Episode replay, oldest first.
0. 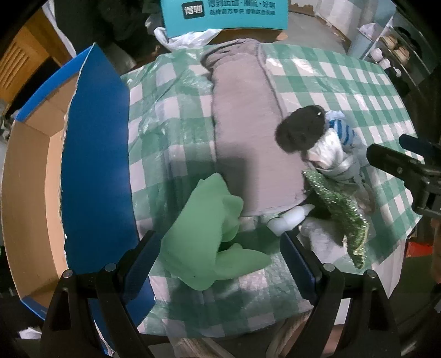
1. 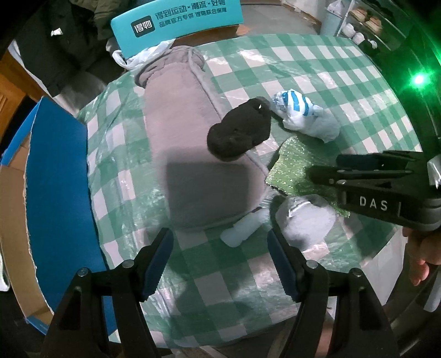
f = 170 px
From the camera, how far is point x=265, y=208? Roughly 177 millimeters
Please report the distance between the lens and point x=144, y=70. Roughly 144 millimeters
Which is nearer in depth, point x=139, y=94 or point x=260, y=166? Point x=260, y=166
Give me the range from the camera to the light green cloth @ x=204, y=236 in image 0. Roughly 107 millimeters
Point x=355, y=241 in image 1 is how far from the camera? Roughly 147 millimeters
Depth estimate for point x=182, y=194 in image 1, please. Roughly 152 millimeters
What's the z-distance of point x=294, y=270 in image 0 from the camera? Roughly 80 millimeters
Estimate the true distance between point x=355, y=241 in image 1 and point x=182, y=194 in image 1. Roughly 208 millimeters
